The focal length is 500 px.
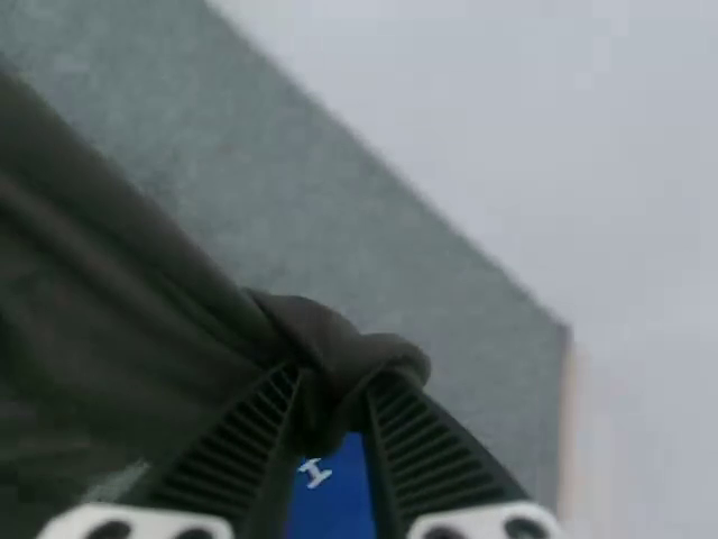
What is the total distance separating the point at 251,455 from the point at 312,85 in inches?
18.96

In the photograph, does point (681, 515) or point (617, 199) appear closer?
point (617, 199)

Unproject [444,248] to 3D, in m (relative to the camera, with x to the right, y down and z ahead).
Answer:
(0.087, -0.025, 0.585)

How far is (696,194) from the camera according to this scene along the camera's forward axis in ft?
1.579

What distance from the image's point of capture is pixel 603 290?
0.623 metres

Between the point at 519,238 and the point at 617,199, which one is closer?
the point at 617,199

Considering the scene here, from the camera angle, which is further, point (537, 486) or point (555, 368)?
point (555, 368)

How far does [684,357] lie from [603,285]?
0.401 feet

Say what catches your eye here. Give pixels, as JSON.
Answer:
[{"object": "bunched cloth", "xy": [337, 354]}]

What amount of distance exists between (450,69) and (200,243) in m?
0.271

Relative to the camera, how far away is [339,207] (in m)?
0.497

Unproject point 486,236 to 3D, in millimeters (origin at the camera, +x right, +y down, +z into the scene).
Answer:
(140, -41, 610)

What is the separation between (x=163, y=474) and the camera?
8.2 centimetres

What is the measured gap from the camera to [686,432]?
597mm

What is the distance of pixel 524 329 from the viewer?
25.00 inches

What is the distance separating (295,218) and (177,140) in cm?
11.5

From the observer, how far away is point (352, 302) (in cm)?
46.7

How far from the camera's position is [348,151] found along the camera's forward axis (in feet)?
1.752
